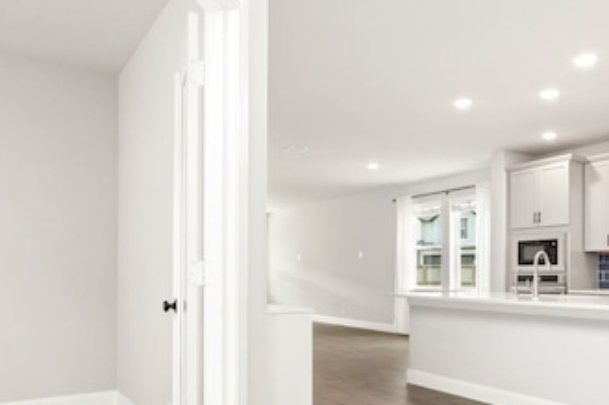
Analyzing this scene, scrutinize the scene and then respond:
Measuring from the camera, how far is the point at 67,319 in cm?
403

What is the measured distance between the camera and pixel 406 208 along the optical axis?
31.2ft

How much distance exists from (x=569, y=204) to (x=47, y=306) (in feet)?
17.6

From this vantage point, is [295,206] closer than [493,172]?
No

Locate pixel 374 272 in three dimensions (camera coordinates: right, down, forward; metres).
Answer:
(1.32, 1.32, 9.97)

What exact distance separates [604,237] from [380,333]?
13.8 feet

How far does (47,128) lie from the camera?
4.14 metres

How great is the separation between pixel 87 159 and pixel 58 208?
16.5 inches

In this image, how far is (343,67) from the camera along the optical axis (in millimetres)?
4431

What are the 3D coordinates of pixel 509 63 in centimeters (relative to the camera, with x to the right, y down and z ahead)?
(156, -103, 422)

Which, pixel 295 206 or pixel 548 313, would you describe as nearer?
pixel 548 313

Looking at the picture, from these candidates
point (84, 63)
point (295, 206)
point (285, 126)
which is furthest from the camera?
point (295, 206)

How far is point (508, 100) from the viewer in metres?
5.06

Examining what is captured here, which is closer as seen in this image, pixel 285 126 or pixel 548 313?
pixel 548 313

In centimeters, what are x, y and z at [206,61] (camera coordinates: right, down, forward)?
(-35, -50, 209)

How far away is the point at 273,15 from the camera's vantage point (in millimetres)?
3629

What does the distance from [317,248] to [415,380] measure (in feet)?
22.8

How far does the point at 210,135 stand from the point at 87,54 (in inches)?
96.6

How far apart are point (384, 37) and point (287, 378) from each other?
7.95ft

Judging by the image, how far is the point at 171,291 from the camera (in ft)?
10.1

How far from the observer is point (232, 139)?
2.02 meters

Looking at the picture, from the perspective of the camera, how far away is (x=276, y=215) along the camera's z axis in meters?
13.5

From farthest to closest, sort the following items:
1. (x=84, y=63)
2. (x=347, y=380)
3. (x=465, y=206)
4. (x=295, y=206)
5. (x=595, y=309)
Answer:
(x=295, y=206), (x=465, y=206), (x=347, y=380), (x=84, y=63), (x=595, y=309)
